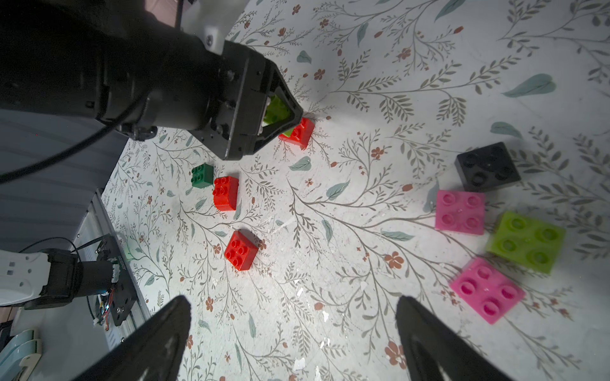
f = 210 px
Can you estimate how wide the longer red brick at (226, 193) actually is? About 3.7 cm
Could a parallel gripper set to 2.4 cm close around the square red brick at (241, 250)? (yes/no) No
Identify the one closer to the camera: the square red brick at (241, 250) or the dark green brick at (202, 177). The square red brick
